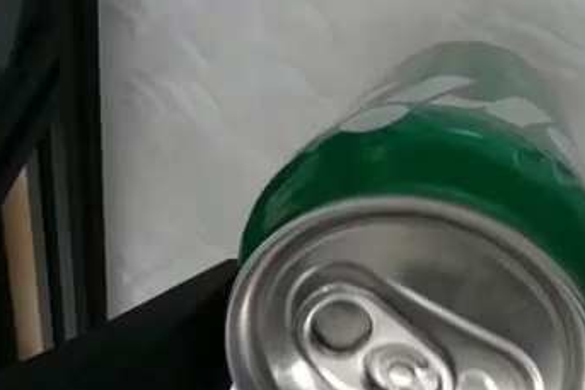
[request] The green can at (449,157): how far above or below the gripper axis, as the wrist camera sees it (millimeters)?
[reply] up 32
